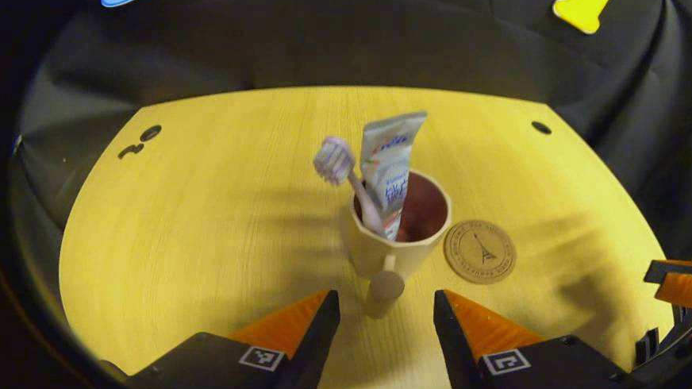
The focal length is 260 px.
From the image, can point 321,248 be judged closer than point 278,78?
Yes

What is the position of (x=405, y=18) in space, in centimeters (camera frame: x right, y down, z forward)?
(8.3, -33.3, 32.1)

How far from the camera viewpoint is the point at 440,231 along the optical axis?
161 millimetres

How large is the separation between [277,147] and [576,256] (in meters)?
0.465

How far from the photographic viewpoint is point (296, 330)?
0.101 meters

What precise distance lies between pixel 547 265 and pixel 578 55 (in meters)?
0.554

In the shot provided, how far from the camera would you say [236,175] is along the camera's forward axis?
0.326 meters

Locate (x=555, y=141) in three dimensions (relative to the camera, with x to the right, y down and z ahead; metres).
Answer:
(0.449, -0.128, 0.401)

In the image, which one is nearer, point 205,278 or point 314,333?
point 314,333

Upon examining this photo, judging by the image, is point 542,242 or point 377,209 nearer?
point 377,209

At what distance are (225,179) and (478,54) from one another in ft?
1.665

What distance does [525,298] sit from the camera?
0.207m

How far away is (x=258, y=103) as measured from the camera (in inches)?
17.53

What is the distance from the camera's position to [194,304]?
210 mm

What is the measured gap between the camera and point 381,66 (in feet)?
1.383

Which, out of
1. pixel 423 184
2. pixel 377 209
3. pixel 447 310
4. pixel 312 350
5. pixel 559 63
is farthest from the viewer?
pixel 559 63

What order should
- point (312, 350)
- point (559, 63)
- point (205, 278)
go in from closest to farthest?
1. point (312, 350)
2. point (205, 278)
3. point (559, 63)

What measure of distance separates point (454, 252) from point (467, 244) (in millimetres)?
21

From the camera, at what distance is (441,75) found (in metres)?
0.435

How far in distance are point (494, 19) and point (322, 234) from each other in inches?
19.55

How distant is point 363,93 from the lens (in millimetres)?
470

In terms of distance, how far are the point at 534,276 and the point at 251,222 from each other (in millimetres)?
337

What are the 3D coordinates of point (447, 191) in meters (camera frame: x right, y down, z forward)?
(0.131, -0.003, 0.310)
